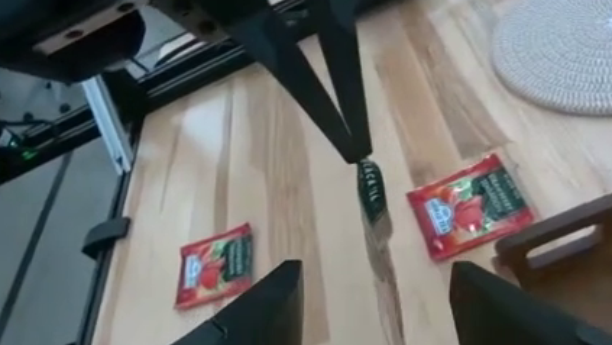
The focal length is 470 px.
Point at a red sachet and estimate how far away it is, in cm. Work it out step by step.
Pixel: (470, 209)
Opposite edges: (423, 230), (515, 186)
Size in pixels = sqrt((515 - 423)^2 + (230 - 186)^2) = 102 px
Physical size: about 7.3 cm
Depth = focal length * physical size / size in pixels = 470 * 7.3 / 102 = 33.6 cm
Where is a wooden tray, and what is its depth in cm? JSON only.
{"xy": [609, 279], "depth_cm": 27.1}
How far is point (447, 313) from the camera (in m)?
0.306
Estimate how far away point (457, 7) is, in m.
0.504
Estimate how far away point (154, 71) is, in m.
0.670
